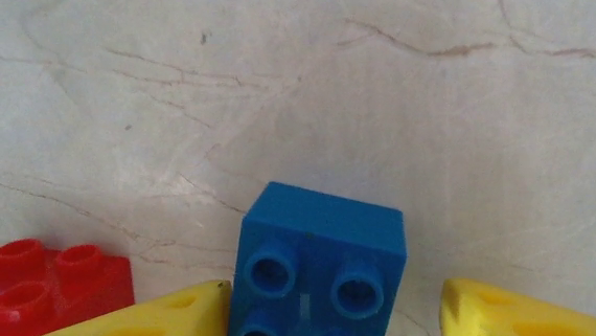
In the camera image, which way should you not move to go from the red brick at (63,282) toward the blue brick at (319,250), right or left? left
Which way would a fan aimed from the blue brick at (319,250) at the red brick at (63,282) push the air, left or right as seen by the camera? left
